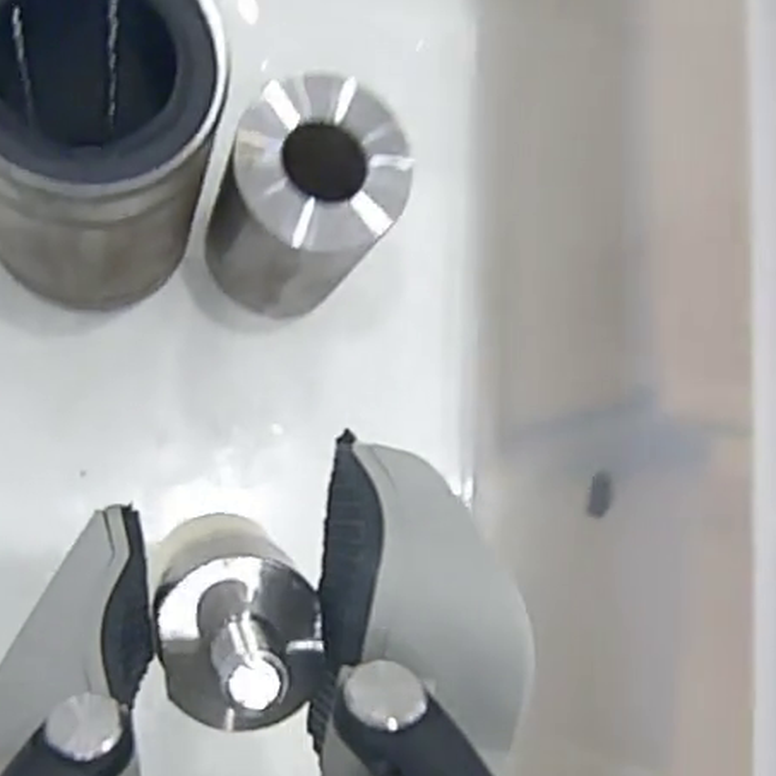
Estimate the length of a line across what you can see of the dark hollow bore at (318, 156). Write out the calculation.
True size: about 1.9 cm
Edge pixels: (292, 130), (355, 193)
Size in pixels = sqrt((355 - 292)^2 + (193 - 130)^2) = 89 px
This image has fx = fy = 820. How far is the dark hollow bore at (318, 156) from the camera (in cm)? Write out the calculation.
Depth = focal length * true size / size in pixels = 820 * 1.9 / 89 = 17.5 cm
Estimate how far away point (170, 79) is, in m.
0.151
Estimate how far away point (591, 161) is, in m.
0.180
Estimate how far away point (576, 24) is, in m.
0.188
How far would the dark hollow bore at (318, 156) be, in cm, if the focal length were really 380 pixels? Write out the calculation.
Depth = focal length * true size / size in pixels = 380 * 1.9 / 89 = 8.1 cm
